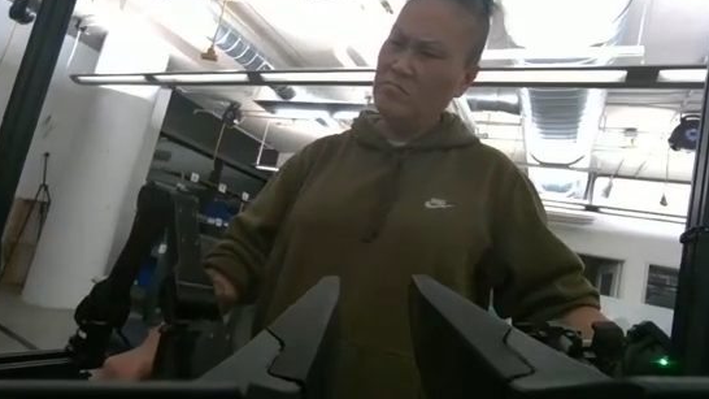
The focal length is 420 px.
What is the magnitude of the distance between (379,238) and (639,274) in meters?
4.720

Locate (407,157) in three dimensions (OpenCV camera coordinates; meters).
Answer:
(0.078, -0.062, 0.638)

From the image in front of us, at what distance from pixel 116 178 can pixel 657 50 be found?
14.701 ft

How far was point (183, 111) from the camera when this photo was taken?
5.115m

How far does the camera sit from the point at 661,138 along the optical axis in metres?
3.621

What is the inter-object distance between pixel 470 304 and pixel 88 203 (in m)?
4.677

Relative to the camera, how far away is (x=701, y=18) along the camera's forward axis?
2.241 meters

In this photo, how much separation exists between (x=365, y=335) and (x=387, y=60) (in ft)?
1.304

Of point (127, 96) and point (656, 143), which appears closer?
point (656, 143)

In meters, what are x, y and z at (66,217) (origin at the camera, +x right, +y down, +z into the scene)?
(-2.761, 0.175, 3.908)

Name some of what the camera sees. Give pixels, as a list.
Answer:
- olive hoodie (409,220)

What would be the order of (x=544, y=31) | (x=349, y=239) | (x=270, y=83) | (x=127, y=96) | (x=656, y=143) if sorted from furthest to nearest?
(x=127, y=96), (x=656, y=143), (x=270, y=83), (x=544, y=31), (x=349, y=239)

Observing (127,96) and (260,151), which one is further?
(260,151)

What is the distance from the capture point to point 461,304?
0.282 ft

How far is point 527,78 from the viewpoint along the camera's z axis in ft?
7.551

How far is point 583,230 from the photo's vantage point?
456.3 centimetres

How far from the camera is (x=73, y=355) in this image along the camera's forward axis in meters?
0.788

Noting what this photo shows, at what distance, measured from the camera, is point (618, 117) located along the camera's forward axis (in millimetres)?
3540
